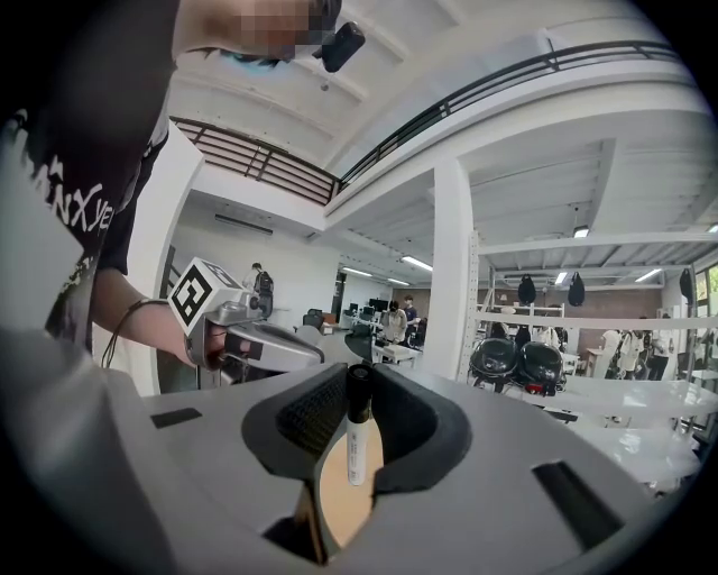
Taking depth into account, what's the distance between the point at [357, 431] and point [426, 248]?
4.19m
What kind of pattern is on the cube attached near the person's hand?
black and white square marker code
So which is further, the point at [357, 431] or point [392, 336]?
point [392, 336]
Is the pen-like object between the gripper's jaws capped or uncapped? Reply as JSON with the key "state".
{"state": "capped"}
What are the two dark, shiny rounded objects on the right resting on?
a white shelf
